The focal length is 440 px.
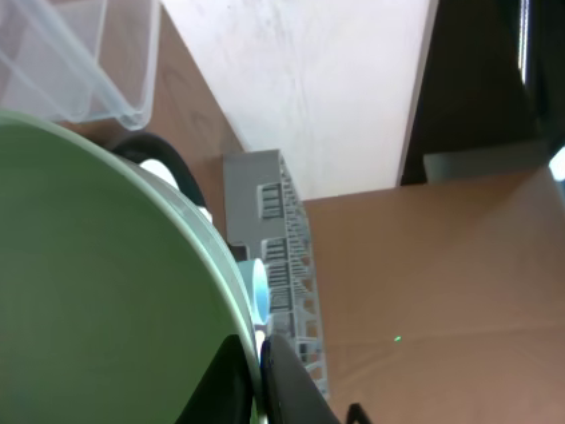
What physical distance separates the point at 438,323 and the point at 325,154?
1.737 ft

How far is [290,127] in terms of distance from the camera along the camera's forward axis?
0.891 meters

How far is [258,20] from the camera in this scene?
60.2cm

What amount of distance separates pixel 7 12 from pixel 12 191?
0.244ft

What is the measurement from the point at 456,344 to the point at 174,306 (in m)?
1.147

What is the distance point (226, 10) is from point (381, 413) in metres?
0.987

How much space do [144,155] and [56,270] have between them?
323 millimetres

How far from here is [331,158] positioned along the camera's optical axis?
3.451ft

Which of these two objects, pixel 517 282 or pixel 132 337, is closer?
pixel 132 337

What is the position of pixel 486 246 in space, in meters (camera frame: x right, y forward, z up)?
(0.538, 1.181, -0.091)

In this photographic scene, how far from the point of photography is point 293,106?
821mm

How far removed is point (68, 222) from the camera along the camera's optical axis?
0.395 ft

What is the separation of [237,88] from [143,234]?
2.188 ft

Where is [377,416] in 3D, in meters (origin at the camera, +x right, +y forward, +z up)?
(0.233, 1.099, -0.507)

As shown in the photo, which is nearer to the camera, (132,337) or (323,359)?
(132,337)

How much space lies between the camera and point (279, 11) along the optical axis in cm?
59.1

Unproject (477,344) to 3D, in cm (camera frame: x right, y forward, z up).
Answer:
(48.5, 111.8, -33.0)

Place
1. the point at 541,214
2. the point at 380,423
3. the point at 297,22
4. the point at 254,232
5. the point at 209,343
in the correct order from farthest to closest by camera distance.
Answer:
the point at 541,214 > the point at 380,423 > the point at 254,232 > the point at 297,22 > the point at 209,343

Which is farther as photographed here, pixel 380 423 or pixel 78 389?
pixel 380 423

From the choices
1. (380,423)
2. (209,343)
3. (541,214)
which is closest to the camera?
(209,343)

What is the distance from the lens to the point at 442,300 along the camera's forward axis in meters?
1.160

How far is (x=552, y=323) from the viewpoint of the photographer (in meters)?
1.107

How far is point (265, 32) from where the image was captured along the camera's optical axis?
0.626 meters
